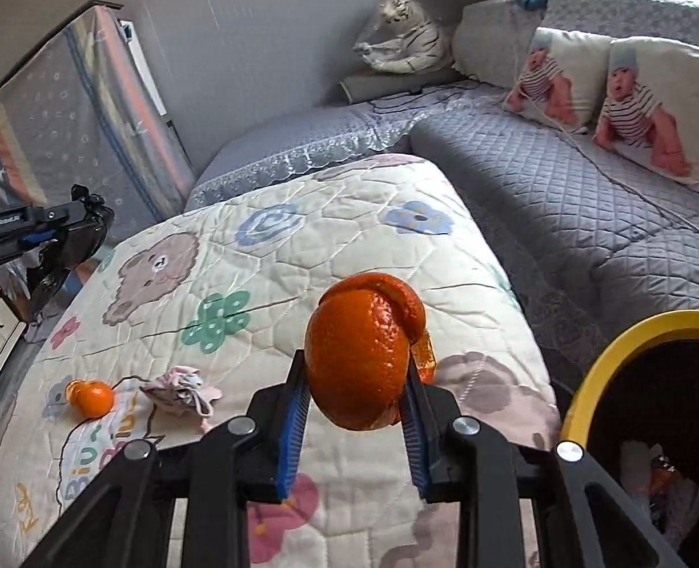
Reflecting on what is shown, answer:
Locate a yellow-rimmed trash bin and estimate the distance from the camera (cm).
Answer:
[611,355], 22.0 cm

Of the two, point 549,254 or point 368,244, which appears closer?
point 368,244

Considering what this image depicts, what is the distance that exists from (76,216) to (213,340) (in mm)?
190

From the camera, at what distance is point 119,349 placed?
38.8 cm

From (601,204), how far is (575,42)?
2.352 ft

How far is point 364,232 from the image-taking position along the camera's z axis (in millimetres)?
406

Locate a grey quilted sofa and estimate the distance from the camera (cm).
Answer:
[583,196], 56.0 cm

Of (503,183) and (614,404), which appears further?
(503,183)

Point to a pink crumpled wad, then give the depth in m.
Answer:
(181,391), 0.263 m

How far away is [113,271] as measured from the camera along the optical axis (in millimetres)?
595

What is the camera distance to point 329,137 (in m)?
1.31

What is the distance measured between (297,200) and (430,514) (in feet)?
1.58

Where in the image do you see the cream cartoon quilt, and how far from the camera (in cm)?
(297,253), 41.7 cm

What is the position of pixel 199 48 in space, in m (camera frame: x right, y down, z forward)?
(-0.956, -1.462, 1.691)

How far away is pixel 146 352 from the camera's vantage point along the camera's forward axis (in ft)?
1.20

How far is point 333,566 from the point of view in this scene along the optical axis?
150 mm

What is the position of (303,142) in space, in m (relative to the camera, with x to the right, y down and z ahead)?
(-0.188, -0.572, 1.331)

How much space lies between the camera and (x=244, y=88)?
191.1 cm

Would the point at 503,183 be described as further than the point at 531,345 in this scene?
Yes

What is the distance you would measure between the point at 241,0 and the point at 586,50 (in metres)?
1.93

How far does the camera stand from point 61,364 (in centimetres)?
40.0
